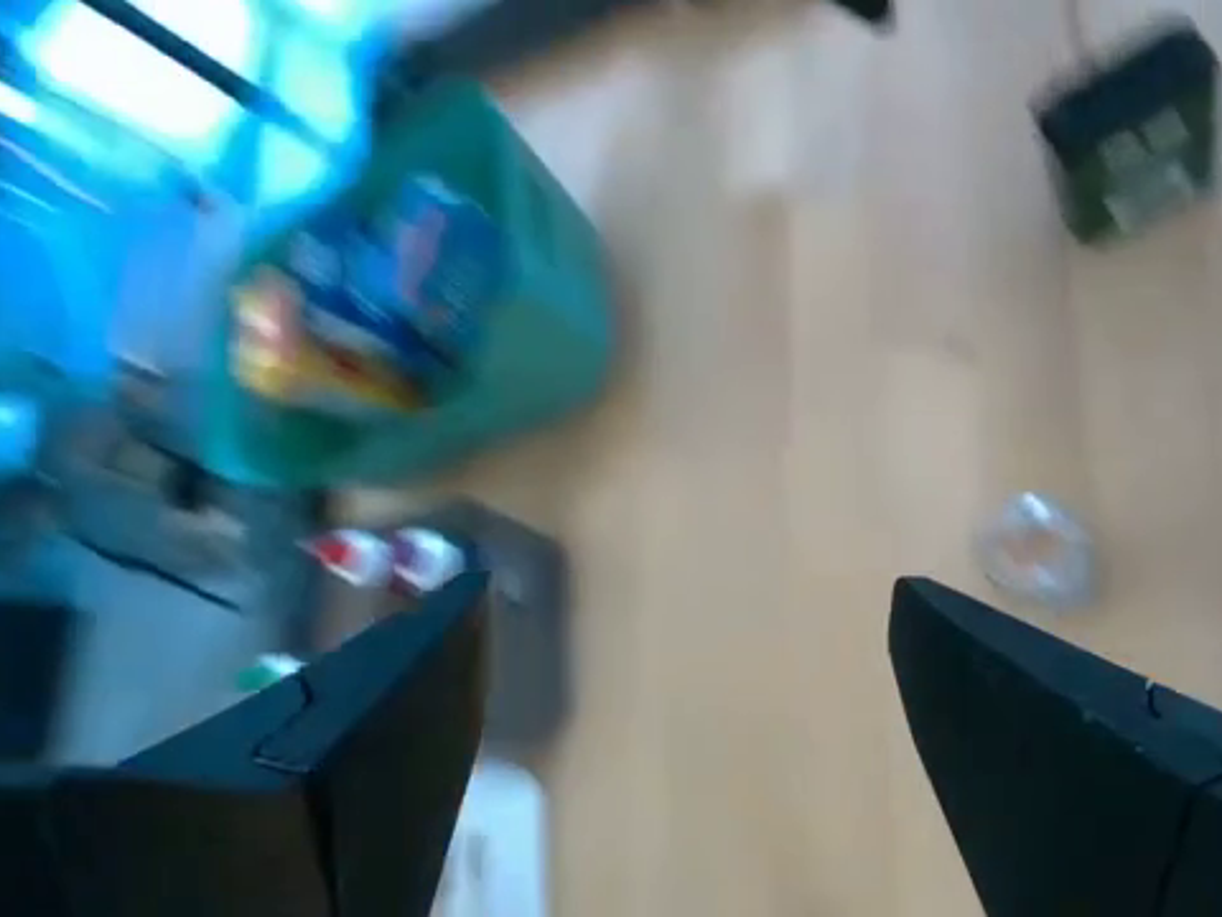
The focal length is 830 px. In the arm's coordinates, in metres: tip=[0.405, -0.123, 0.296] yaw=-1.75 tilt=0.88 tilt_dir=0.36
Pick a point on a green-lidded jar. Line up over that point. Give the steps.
Green-lidded jar: at (1129, 110)
Spot straight below the gripper: (1021, 730)
Gap right in the picture ≈ 0.088 m
Gap up in the picture ≈ 0.216 m
Picture right, in the arm's axes = (cos(yaw), sin(yaw)) = (cos(-1.75), sin(-1.75)) = (-0.178, -0.984)
Picture up, in the arm's axes = (-sin(yaw), cos(yaw)) = (0.984, -0.178)
Move = gap right × picture right + gap up × picture up = 0.088 × (-0.178, -0.984) + 0.216 × (0.984, -0.178) = (0.197, -0.125) m
Goal = tip + move = (0.405, -0.123) + (0.197, -0.125) = (0.602, -0.248) m
Distance to move = √(0.197² + (-0.125)²) = 0.233 m
Lined up before the move (within 0.02 m)? 0.233 ≥ 0.02, so no
